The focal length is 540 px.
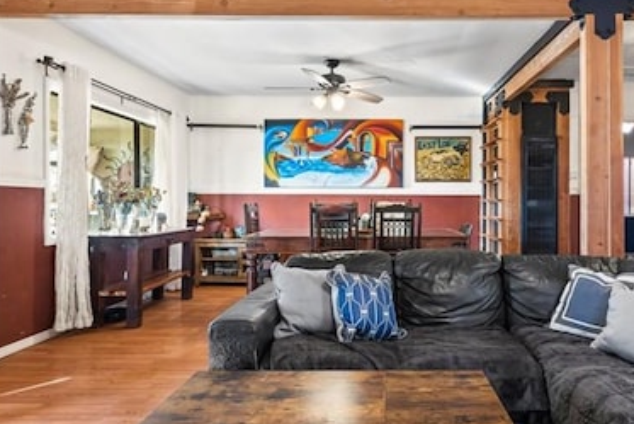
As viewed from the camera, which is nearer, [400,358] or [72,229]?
[400,358]

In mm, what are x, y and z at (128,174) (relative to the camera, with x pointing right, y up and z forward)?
(-1975, 402, 6031)

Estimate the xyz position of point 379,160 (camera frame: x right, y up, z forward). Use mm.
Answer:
(822, 652, 6870)

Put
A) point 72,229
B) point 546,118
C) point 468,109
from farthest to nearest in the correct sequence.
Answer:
point 468,109
point 546,118
point 72,229

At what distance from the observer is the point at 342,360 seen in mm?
2350

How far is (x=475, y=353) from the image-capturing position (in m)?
2.32

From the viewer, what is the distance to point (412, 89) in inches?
254

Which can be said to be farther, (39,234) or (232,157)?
(232,157)

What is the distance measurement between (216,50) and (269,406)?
400 cm

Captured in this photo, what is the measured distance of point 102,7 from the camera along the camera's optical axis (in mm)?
3533

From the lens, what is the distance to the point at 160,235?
204 inches

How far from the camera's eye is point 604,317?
7.91 ft

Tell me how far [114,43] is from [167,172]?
1.83 meters

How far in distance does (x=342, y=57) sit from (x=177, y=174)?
8.75 feet

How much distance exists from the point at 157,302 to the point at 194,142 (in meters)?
2.27

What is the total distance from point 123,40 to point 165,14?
5.08 feet

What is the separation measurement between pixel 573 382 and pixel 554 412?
174 millimetres

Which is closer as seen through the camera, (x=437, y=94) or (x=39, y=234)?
(x=39, y=234)

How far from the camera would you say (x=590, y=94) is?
10.7 ft

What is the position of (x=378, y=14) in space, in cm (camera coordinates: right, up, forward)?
(40, 125, 340)

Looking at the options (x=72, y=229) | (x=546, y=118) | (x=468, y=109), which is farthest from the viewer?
(x=468, y=109)

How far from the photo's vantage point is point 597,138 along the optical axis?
10.7 ft

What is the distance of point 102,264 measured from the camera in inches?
204
